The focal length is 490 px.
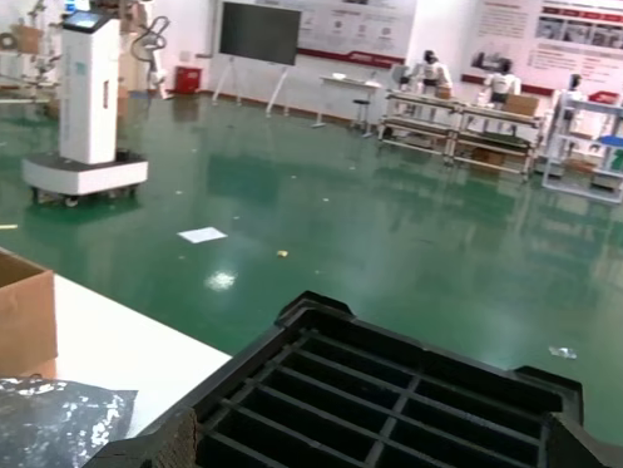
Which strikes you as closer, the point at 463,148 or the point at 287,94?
the point at 463,148

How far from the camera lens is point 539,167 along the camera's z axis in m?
6.198

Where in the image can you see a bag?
[24,428]

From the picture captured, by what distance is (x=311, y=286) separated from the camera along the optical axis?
2.636 meters

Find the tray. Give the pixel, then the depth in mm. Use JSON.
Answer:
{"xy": [413, 390], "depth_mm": 533}

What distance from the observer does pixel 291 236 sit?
3269mm

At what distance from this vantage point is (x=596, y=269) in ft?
11.486

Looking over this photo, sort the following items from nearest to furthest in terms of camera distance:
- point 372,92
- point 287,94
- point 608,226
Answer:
point 608,226 < point 372,92 < point 287,94

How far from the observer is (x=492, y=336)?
2388 millimetres

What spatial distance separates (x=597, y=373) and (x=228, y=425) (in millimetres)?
2285

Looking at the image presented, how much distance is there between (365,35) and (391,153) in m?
2.085

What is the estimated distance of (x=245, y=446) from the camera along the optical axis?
1.530 ft

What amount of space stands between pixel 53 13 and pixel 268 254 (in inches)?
209.77

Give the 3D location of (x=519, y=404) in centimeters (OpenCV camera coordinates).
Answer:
(22.6, 18.5, 52.6)

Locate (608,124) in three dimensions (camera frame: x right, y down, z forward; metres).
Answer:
(3.631, -1.331, 5.711)

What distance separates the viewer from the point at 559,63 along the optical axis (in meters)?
6.171

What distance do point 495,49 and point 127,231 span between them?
221.95 inches

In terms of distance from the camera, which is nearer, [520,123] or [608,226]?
[608,226]

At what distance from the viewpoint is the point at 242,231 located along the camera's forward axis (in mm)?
3251
